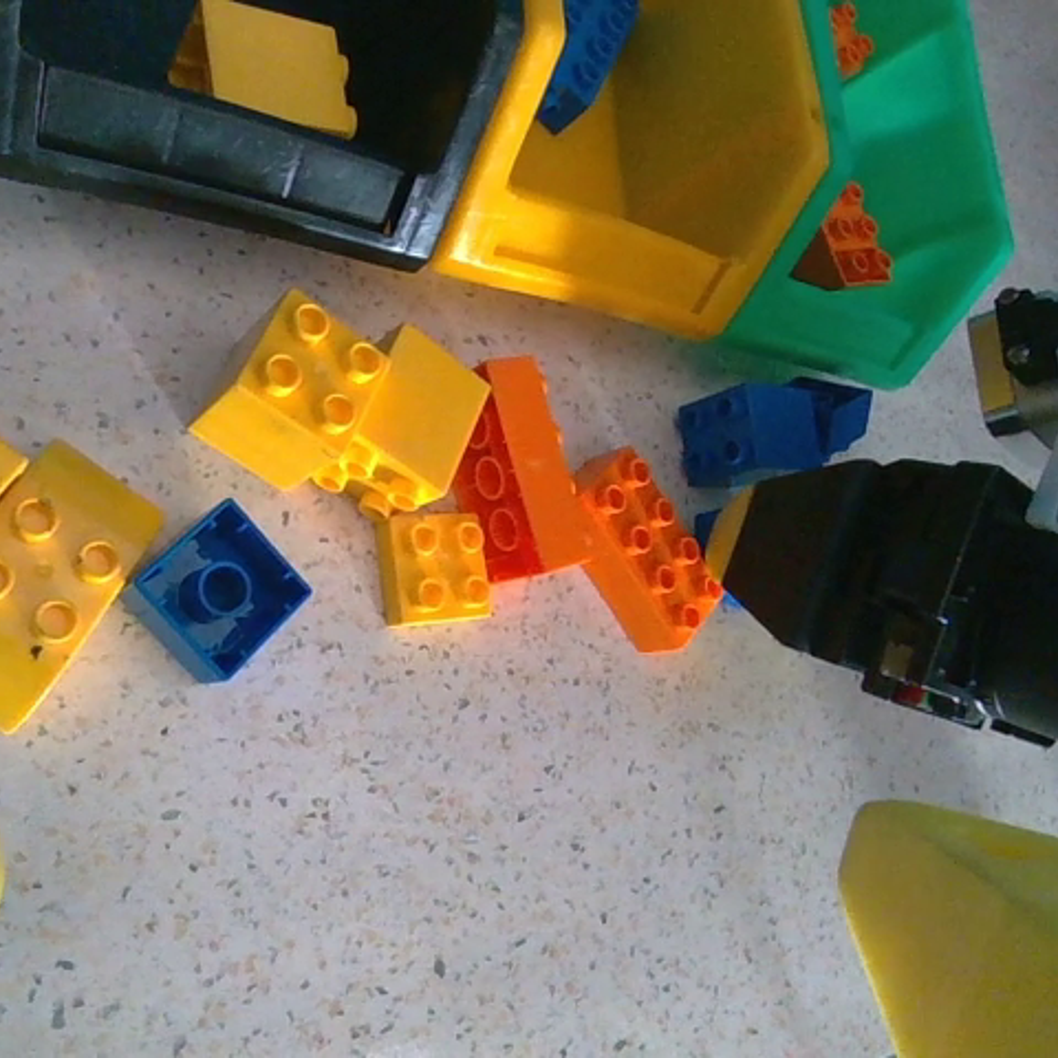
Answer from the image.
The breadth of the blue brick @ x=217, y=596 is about three centimetres.
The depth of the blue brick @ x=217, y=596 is twenty centimetres.
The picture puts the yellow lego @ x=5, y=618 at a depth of eighteen centimetres.
